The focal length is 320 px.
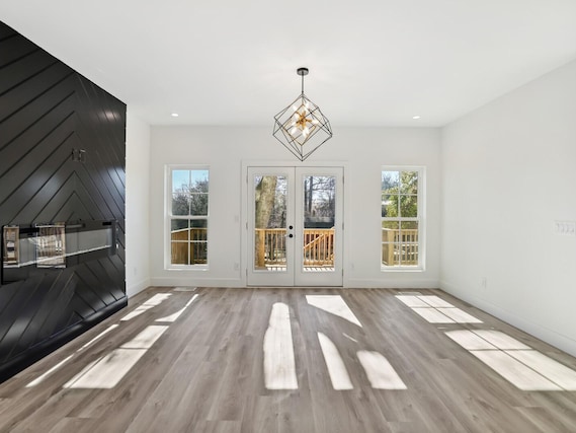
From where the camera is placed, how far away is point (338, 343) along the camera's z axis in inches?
126

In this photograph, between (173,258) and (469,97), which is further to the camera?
(173,258)

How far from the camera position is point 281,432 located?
1.89 metres

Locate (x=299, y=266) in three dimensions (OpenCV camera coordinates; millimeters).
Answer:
(187, 841, 5491)

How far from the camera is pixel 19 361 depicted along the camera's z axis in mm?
2576

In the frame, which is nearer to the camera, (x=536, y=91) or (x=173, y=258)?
(x=536, y=91)

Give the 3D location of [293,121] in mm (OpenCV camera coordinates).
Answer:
(50, -960, 3271)

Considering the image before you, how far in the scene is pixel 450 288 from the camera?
16.8 feet

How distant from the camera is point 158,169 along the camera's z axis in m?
5.42

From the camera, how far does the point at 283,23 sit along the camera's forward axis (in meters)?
2.49

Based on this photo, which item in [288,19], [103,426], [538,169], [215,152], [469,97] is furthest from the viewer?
[215,152]

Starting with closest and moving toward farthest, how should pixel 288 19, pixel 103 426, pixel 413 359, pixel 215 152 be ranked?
pixel 103 426, pixel 288 19, pixel 413 359, pixel 215 152

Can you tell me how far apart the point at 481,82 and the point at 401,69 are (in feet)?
3.39

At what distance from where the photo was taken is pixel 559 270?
319 centimetres

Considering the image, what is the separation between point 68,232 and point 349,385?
2.99m

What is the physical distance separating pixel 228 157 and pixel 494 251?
4.10 meters

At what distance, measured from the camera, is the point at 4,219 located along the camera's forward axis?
98.0 inches

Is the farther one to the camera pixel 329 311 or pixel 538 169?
pixel 329 311

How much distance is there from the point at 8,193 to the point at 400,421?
3281mm

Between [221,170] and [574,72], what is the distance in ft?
14.8

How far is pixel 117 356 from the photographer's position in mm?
2851

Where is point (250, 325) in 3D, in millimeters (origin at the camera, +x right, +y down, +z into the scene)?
(-428, 1235, 3685)

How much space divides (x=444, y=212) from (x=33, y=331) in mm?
5531
